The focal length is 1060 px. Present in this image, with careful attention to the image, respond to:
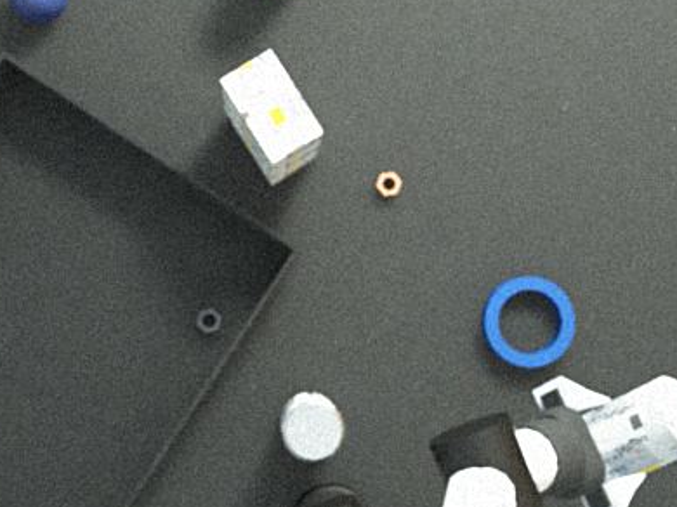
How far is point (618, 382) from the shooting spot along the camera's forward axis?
1273mm

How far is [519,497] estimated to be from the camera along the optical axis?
0.88m

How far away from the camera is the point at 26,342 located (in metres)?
1.22

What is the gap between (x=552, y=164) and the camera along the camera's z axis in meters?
1.28

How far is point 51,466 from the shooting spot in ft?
3.99

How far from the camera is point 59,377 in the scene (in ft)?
4.01

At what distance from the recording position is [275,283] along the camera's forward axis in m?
1.18
